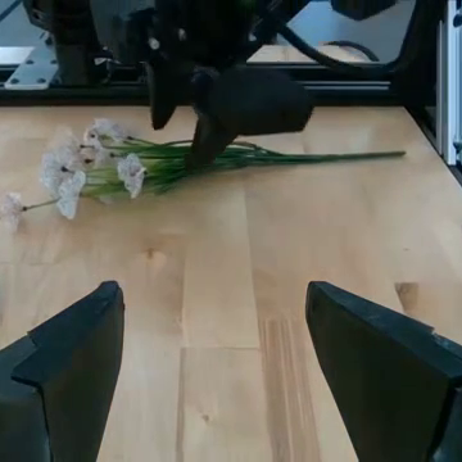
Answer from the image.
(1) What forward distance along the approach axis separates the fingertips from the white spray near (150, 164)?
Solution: Roughly 24.8 centimeters.
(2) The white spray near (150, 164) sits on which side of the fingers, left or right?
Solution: Left.
